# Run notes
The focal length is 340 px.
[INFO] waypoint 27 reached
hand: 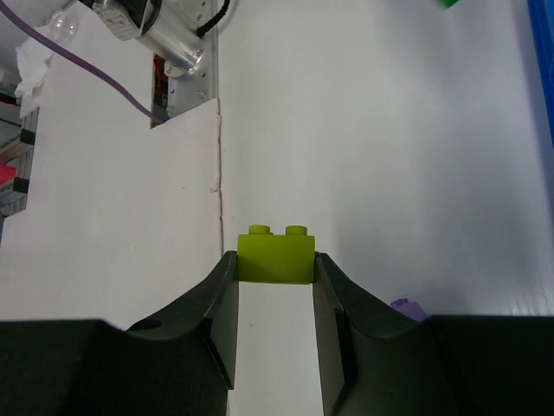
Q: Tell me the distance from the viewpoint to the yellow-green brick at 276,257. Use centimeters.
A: 13.7
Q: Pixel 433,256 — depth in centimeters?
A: 27.1
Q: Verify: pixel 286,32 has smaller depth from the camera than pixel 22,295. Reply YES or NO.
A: YES
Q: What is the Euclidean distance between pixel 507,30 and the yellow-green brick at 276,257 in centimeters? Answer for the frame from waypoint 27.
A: 28.3
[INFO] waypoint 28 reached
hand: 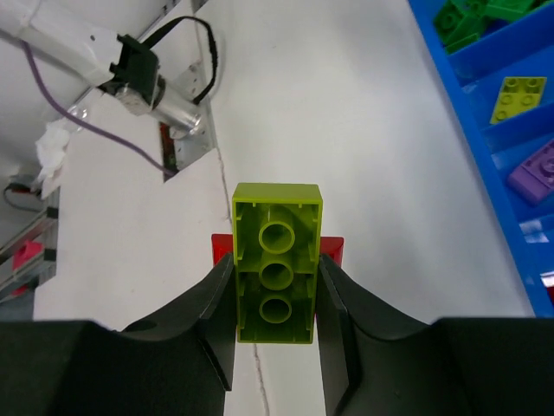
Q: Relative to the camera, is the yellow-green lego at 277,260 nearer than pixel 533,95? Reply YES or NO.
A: YES
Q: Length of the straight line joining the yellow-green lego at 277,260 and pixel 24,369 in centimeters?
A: 9.8
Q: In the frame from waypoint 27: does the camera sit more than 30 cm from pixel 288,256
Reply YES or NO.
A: NO
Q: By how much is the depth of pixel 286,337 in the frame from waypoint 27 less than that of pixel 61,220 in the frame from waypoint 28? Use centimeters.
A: 47.2
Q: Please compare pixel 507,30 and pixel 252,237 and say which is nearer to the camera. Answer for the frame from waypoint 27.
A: pixel 252,237
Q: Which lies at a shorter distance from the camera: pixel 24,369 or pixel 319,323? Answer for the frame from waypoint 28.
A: pixel 24,369
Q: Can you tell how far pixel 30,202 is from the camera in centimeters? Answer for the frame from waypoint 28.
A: 122.9
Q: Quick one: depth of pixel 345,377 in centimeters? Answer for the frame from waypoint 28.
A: 7.7
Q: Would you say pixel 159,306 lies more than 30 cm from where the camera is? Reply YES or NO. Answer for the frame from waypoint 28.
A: YES
